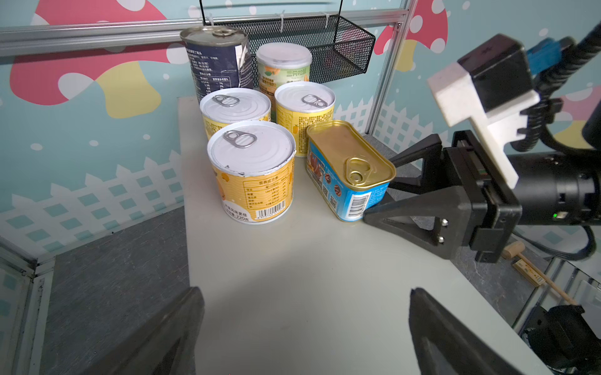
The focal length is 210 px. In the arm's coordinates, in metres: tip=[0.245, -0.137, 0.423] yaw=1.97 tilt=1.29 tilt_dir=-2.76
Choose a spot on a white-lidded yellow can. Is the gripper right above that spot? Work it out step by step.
White-lidded yellow can: pixel (251, 150)
Spot straight below the gripper: (297, 342)
Error right in the picture ≈ -0.043 m
Error up in the picture ≈ 0.116 m
Picture right, in the arm's axes = (cos(yaw), sin(yaw)) = (cos(1.97), sin(1.97)) = (-0.389, 0.921)
Picture up, in the arm's axes = (-sin(yaw), cos(yaw)) = (-0.921, -0.389)
Move = error right * picture right + error up * picture up = -0.043 * (-0.389, 0.921) + 0.116 * (-0.921, -0.389) = (-0.090, -0.085) m
Goal = tip + move = (0.245, -0.137) + (-0.090, -0.085) = (0.155, -0.222) m
Length of the move = sqrt((-0.090)^2 + (-0.085)^2) = 0.124 m
Lined up (within 0.02 m)? 0.124 >= 0.02, so no
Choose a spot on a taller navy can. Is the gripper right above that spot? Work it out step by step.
Taller navy can: pixel (216, 44)
Spot straight below the gripper: (297, 342)
Error right in the picture ≈ -0.094 m
Error up in the picture ≈ 0.222 m
Picture right, in the arm's axes = (cos(yaw), sin(yaw)) = (cos(1.97), sin(1.97)) = (-0.389, 0.921)
Picture up, in the arm's axes = (-sin(yaw), cos(yaw)) = (-0.921, -0.389)
Move = error right * picture right + error up * picture up = -0.094 * (-0.389, 0.921) + 0.222 * (-0.921, -0.389) = (-0.168, -0.173) m
Goal = tip + move = (0.245, -0.137) + (-0.168, -0.173) = (0.077, -0.310) m
Length of the move = sqrt((-0.168)^2 + (-0.173)^2) = 0.241 m
Lined up (within 0.02 m)? 0.241 >= 0.02, so no
